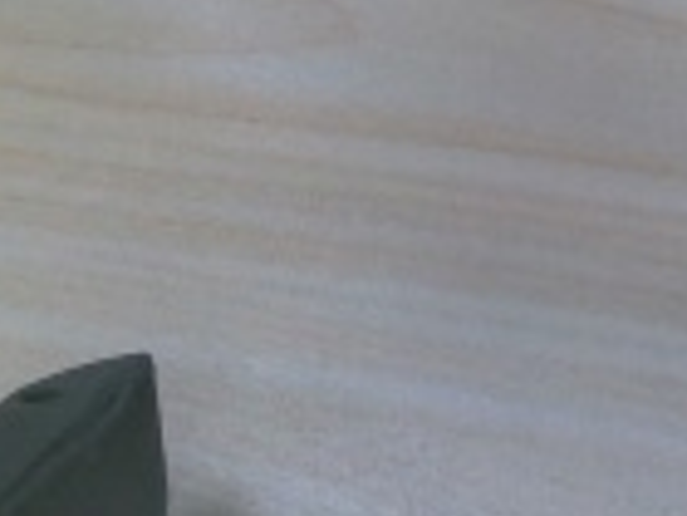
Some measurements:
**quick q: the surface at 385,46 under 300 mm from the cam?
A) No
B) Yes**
B

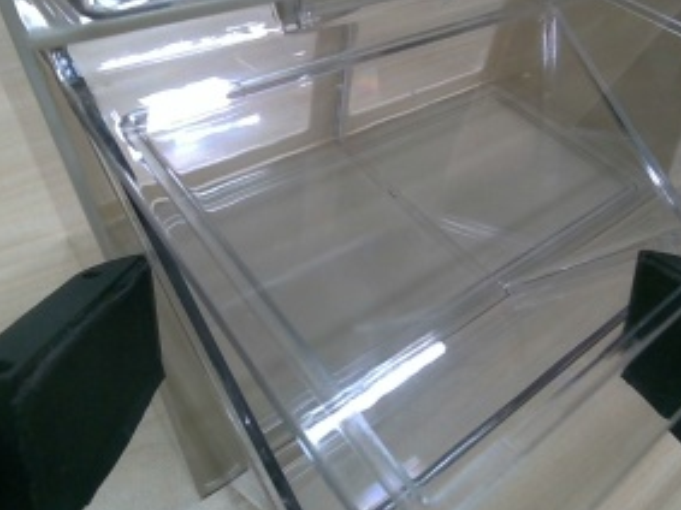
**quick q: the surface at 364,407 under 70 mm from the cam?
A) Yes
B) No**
B

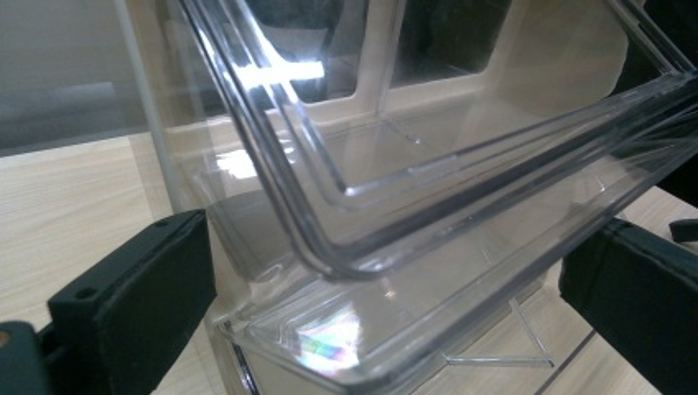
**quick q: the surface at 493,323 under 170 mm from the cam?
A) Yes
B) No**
B

